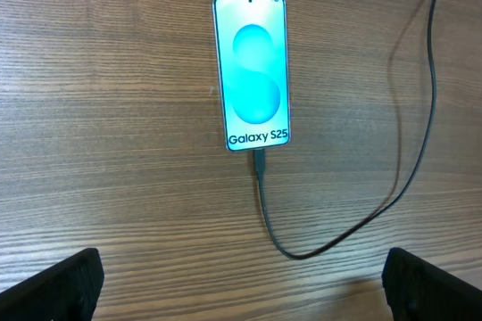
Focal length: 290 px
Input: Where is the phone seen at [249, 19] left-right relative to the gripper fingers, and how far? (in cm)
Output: 0.4 cm right.
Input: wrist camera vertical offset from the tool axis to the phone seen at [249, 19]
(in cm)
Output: 7.3 cm up.
